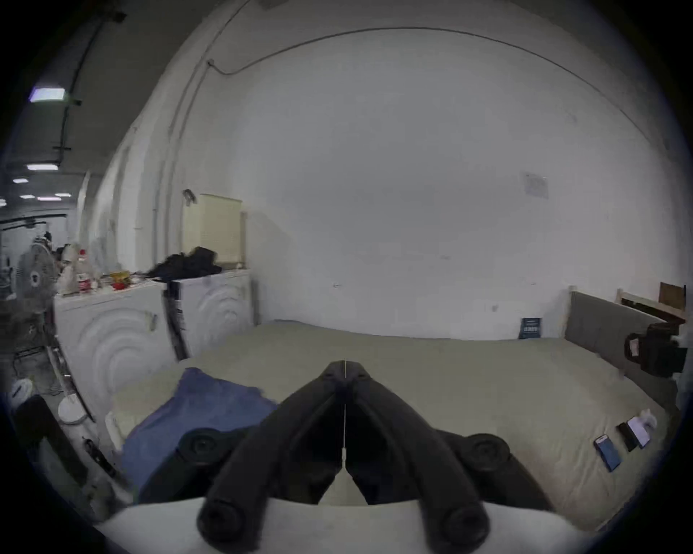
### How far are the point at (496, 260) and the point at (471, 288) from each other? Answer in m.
Somewhere around 0.232 m.

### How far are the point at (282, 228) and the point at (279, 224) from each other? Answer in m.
Somewhere around 0.037 m.

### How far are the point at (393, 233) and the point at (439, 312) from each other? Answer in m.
Somewhere around 0.542 m.

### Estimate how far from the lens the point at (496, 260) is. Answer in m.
That's 1.004 m.

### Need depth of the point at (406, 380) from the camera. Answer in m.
0.647 m or so.

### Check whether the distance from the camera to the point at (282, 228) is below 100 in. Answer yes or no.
Yes

